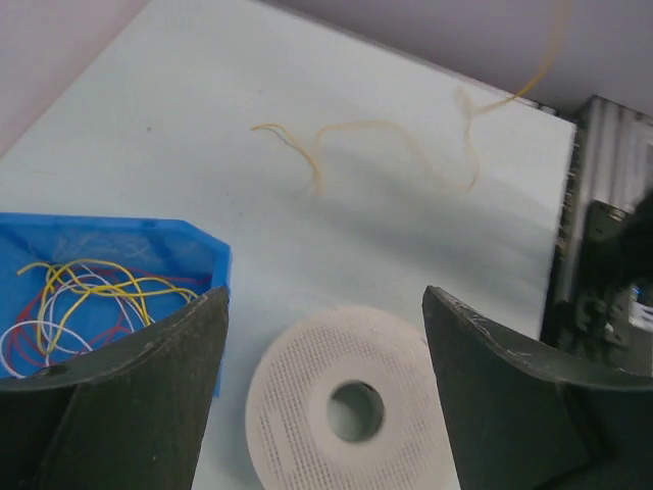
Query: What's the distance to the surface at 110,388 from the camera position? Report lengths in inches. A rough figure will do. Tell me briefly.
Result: Somewhere near 3 in.
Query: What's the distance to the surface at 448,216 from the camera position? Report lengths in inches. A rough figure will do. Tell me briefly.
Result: Somewhere near 21 in.
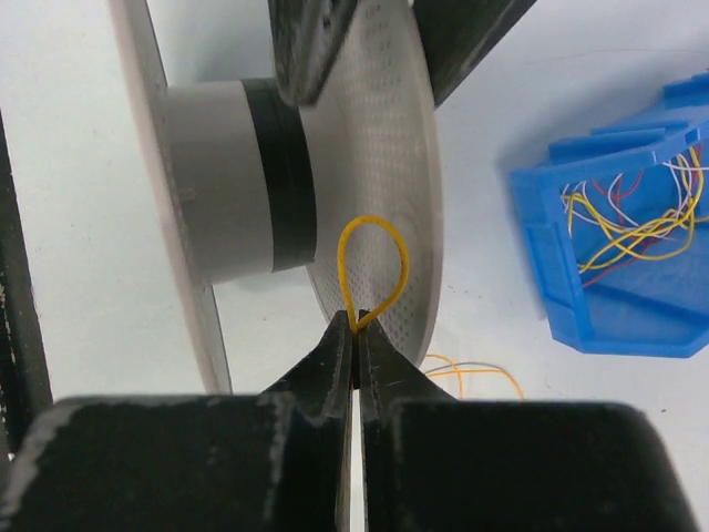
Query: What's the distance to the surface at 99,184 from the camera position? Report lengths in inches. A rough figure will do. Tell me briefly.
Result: Somewhere near 10 in.
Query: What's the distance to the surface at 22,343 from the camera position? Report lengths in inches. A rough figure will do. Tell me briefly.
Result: Somewhere near 10 in.
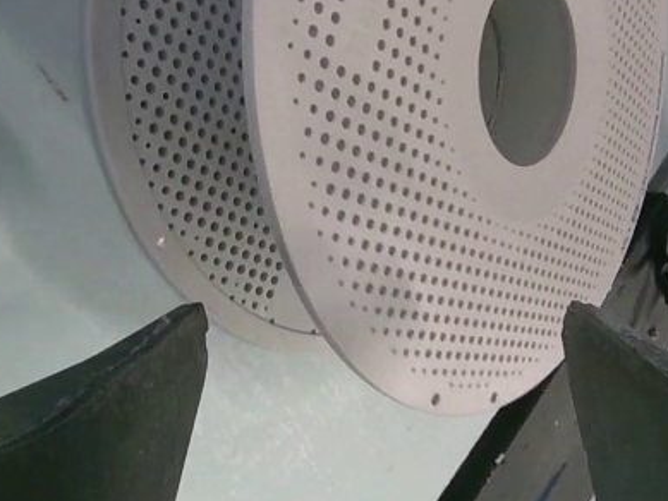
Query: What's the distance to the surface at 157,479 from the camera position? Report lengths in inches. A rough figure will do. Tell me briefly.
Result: Somewhere near 5 in.
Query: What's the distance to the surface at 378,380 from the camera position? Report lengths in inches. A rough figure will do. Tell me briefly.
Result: Somewhere near 6 in.
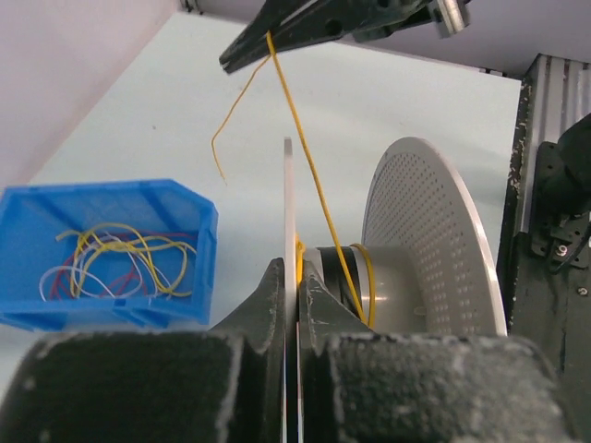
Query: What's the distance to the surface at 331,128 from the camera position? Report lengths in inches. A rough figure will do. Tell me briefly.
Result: Somewhere near 23 in.
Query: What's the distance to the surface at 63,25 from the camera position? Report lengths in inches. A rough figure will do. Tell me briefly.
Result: Somewhere near 22 in.
